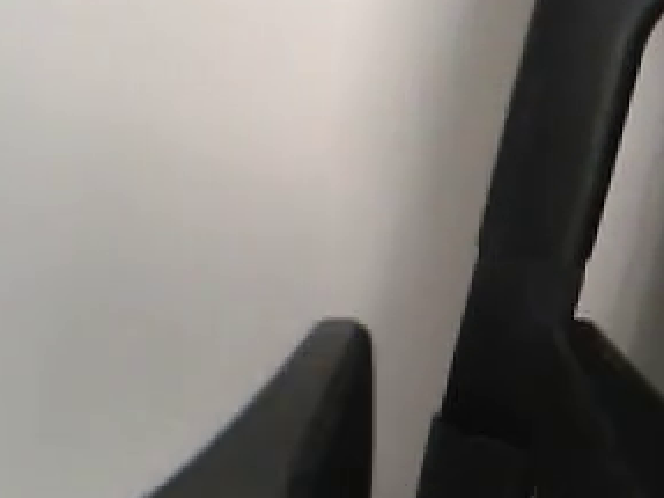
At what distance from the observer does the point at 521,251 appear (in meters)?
0.136

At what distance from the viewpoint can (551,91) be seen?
0.129 m

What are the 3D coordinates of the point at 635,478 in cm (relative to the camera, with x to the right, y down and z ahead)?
(2.2, 1.7, 8.5)

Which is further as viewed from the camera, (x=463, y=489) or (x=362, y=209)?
(x=362, y=209)

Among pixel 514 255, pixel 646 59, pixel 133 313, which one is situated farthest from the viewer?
pixel 133 313

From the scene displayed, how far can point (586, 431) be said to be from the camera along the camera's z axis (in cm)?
9.6

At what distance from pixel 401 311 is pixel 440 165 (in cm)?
2.4

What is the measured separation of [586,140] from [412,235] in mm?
49

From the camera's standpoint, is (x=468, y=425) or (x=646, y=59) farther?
(x=646, y=59)

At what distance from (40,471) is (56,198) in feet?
0.148

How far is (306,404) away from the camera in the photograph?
0.098 m

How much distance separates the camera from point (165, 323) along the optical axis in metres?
0.184

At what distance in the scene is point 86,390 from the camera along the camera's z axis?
189mm

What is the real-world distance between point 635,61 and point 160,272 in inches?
3.40

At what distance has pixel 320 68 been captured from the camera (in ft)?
0.555

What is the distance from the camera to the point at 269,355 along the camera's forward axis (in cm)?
18.2

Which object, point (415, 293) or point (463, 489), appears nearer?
point (463, 489)

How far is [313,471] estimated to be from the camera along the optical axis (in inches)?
3.48

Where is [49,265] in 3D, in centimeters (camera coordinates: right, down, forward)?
(-4.4, 0.2, 18.5)

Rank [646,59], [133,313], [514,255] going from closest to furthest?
[514,255] < [646,59] < [133,313]

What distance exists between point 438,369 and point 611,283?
1.17 inches

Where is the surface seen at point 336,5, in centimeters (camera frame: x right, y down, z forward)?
(0.1, -3.6, 16.6)

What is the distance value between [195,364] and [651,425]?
10.3 centimetres
